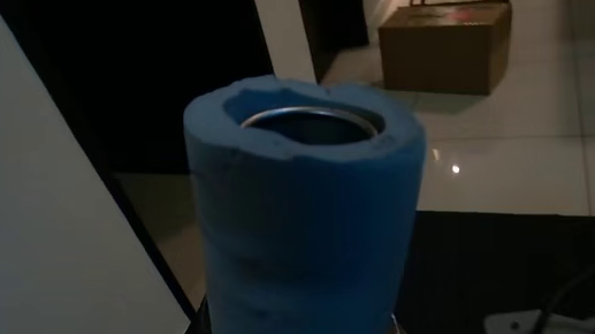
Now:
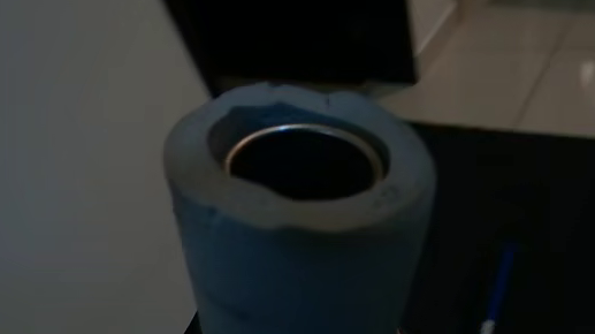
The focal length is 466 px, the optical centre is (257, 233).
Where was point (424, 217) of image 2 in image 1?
on the gripper
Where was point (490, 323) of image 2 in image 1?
out of view
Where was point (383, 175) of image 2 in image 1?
on the gripper
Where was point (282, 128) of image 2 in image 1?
moved
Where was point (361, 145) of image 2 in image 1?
on the gripper
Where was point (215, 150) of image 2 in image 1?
on the gripper
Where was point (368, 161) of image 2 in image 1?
on the gripper
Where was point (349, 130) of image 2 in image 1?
on the gripper
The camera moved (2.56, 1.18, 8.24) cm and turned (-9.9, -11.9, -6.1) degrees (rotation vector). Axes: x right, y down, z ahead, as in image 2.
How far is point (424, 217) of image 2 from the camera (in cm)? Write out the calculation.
Same point in image 1: it moves with the camera, so can't triangulate
Estimated depth ≈ 5.8 cm
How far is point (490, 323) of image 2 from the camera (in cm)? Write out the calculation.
Same point in image 1: out of view, so can't triangulate
Estimated depth ≈ 86.7 cm
